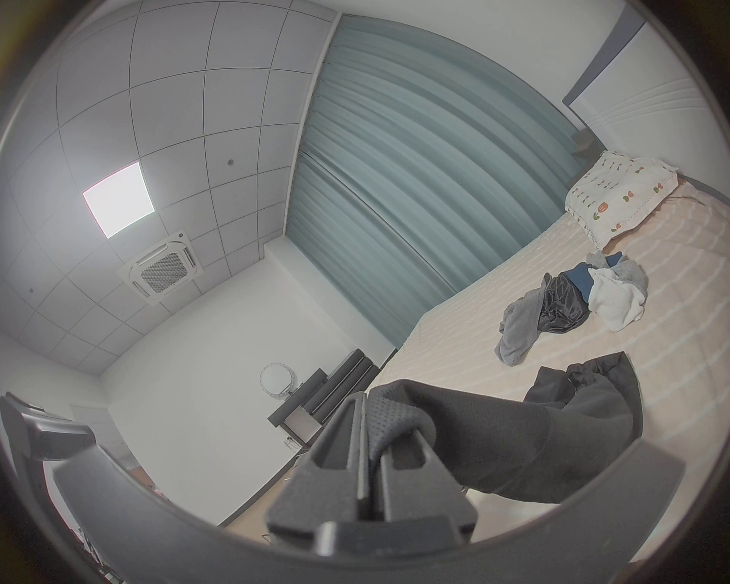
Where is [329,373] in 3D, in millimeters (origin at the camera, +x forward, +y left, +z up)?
(3007, 557, -1297)

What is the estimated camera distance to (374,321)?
3154 millimetres

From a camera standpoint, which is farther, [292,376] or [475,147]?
[292,376]

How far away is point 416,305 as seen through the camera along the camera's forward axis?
235.8cm

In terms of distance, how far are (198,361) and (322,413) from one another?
2039mm

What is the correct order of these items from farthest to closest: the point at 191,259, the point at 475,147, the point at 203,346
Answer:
the point at 203,346, the point at 191,259, the point at 475,147

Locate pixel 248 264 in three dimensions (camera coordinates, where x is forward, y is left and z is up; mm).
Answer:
(3257, 2107, 502)

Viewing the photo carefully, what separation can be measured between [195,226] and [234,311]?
5.051 feet

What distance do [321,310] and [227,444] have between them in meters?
2.484

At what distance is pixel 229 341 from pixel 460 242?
3.366 metres

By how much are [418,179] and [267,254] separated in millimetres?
2859

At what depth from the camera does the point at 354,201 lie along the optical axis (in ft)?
6.877

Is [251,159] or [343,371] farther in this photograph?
[343,371]

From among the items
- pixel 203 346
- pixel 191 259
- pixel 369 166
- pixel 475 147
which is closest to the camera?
pixel 475 147

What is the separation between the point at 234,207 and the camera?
6.936 feet

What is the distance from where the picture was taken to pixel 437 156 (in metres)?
1.329

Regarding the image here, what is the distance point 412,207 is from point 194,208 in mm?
2325

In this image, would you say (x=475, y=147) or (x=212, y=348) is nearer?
(x=475, y=147)

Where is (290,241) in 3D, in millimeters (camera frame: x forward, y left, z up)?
(3416, 1359, 936)

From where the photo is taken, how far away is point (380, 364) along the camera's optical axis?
117.46 inches

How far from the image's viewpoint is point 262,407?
7.953 ft

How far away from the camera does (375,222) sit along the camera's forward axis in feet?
6.848

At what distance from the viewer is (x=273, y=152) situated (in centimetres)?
192.1
